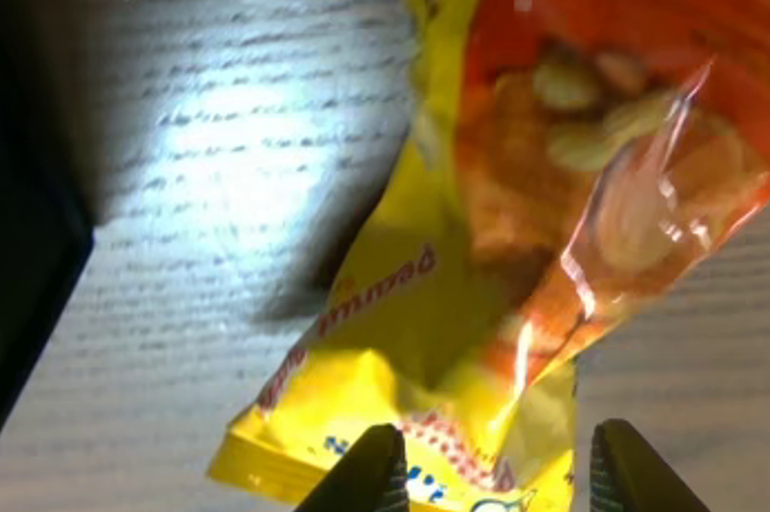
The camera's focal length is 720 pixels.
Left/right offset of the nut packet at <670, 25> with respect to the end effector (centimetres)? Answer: Right: 2.1 cm.
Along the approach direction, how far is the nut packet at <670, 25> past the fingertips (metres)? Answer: 0.013 m.
